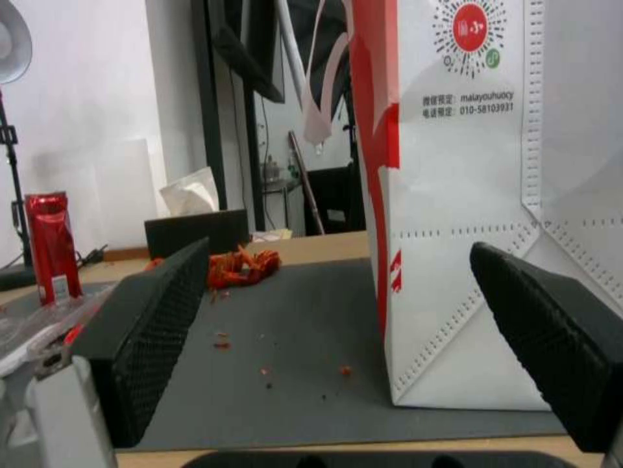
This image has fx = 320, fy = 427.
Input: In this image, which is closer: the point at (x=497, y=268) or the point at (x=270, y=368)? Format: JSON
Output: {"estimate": "point at (x=497, y=268)"}
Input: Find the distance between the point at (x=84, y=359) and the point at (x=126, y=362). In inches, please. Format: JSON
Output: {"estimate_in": 0.3}
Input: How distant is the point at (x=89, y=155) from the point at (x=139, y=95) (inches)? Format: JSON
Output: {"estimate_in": 7.5}
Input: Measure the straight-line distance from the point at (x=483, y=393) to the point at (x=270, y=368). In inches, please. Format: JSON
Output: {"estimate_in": 7.6}
